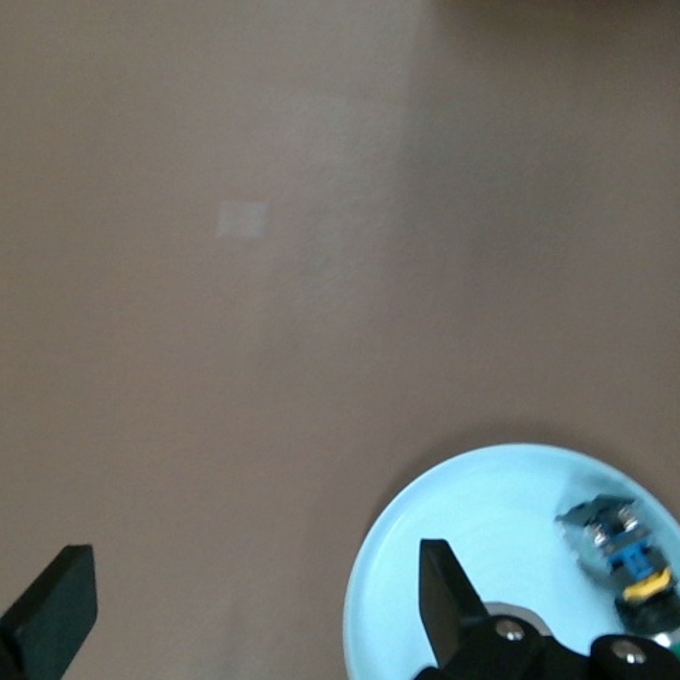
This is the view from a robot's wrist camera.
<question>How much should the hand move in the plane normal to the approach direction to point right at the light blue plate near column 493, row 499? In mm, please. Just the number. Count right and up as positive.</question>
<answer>[119, -33]</answer>
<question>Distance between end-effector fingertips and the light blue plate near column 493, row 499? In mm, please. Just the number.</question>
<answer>181</answer>
